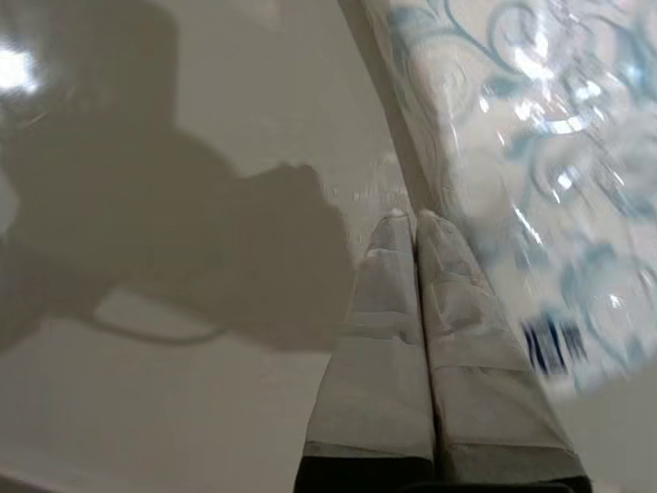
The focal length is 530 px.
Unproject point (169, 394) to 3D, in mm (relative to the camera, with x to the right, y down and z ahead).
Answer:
(-123, 115, 425)

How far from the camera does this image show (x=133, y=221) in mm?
398

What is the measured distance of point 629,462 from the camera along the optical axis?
18.06 inches

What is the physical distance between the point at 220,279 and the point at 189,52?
0.808ft

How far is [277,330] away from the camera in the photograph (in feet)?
1.384

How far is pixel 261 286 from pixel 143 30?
253mm

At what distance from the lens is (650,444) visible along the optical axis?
0.452m

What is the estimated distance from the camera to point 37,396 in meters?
0.417

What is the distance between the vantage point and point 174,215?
399mm

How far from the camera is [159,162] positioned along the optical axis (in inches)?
15.30

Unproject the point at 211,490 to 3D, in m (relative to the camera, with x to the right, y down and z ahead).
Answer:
(-0.095, 0.200, 0.442)

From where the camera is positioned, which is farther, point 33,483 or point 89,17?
point 33,483

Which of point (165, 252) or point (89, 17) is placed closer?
point (89, 17)

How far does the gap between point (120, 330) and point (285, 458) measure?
16.6 cm

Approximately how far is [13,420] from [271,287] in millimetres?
219

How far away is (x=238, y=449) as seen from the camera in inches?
17.20

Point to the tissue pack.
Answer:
[561,159]

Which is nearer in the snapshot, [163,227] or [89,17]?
[89,17]
